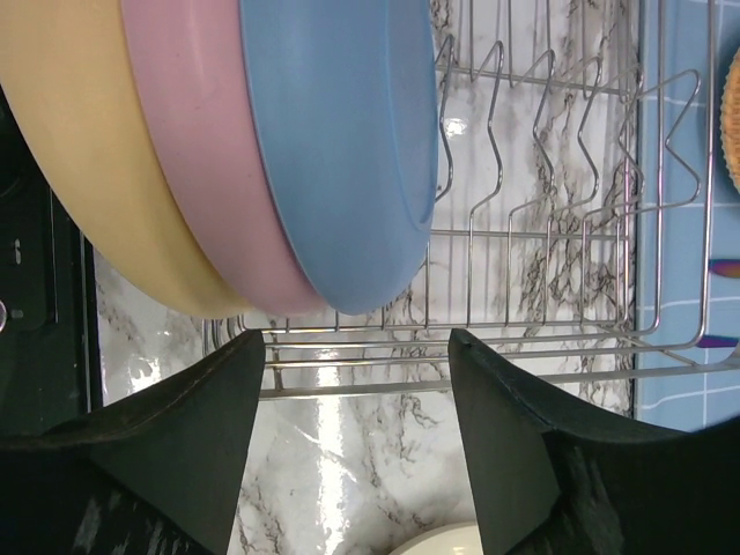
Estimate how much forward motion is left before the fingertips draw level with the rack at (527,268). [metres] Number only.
0.145
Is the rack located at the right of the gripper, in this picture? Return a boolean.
True
